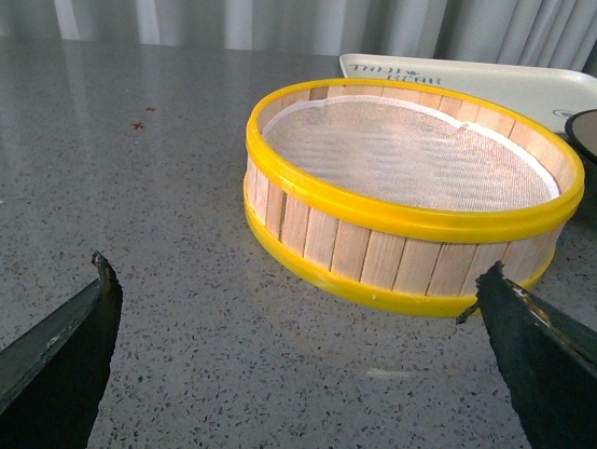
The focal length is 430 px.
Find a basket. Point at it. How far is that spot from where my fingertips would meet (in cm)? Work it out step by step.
Where the fingertips would meet: pixel (296, 287), depth ≈ 10.2 cm
Basket: pixel (382, 254), depth ≈ 22.3 cm
Ahead = object depth - fingertip depth = 22.3 - 10.2 = 12.1 cm
Right of the fingertips ≈ 5.5 cm
Down from the fingertips ≈ 0.8 cm
Straight-line distance = sqrt(ahead^2 + right^2 + down^2) = sqrt(12.1^2 + 5.5^2 + 0.8^2) = 13.3 cm
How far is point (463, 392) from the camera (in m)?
0.20
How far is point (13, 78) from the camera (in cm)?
56.4
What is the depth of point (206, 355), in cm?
21.0
